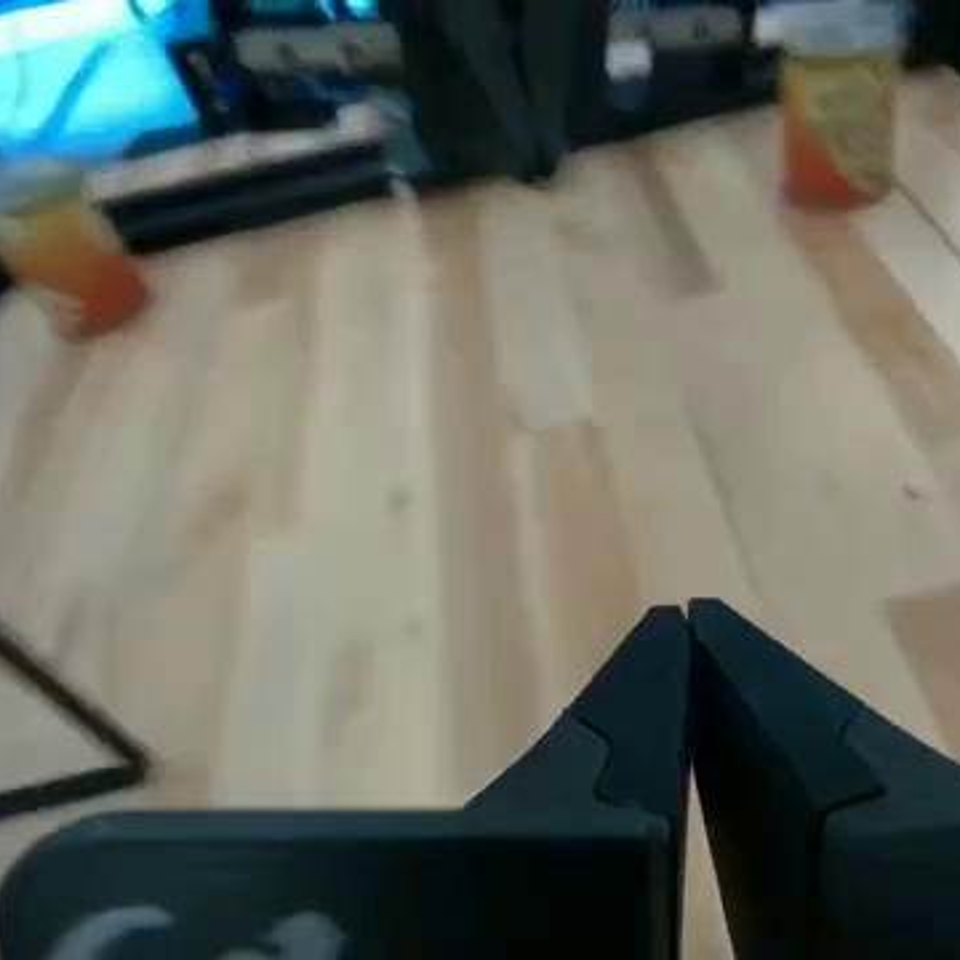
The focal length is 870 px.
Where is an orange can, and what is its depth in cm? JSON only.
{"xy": [54, 241], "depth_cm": 52.0}
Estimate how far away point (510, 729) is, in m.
0.320
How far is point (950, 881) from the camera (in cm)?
4.2
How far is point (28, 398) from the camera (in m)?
0.530
